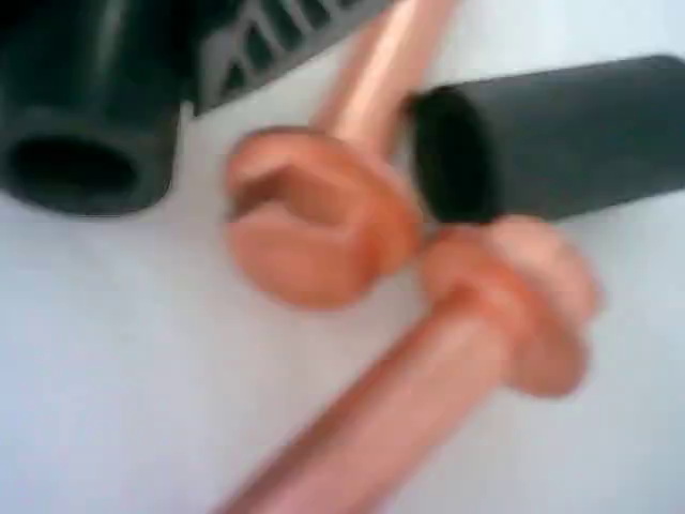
In this image, the depth of the surface at (203,184) is roughly 132mm.
Between the surface at (288,326) and the surface at (593,232), the one that comes first in depth is the surface at (593,232).
Looking through the camera, the surface at (89,242) is about 146mm away.
The z-distance from the camera to the surface at (25,218) is 144mm.
In the real scene, the surface at (287,111) and the surface at (593,232) are separated by 84mm, point to point.
The z-distance from the camera to the surface at (287,111) is 120mm.
